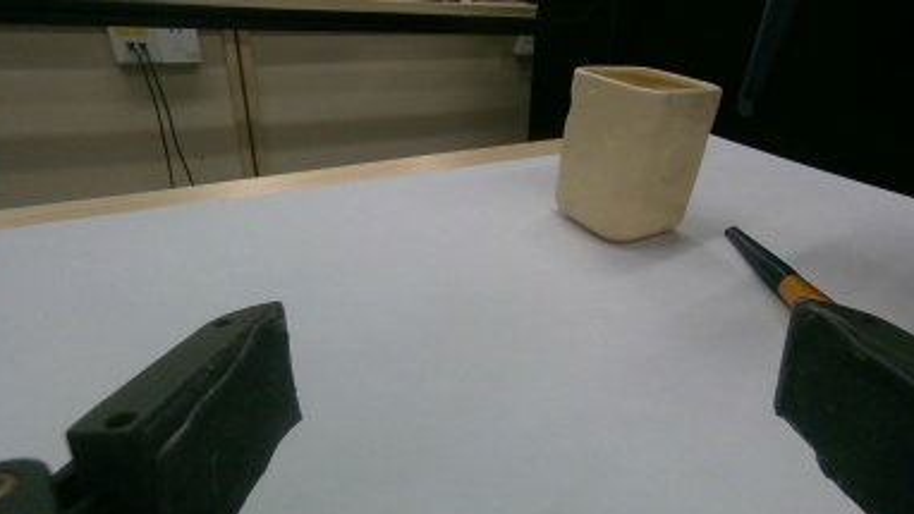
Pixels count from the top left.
[request] Hey, how wide's the cream square-sided ceramic holder? [millimetres]
[reply] 94 millimetres
[request] Where along the depth axis is the cream square-sided ceramic holder, counting from the camera? [millimetres]
[reply] 323 millimetres
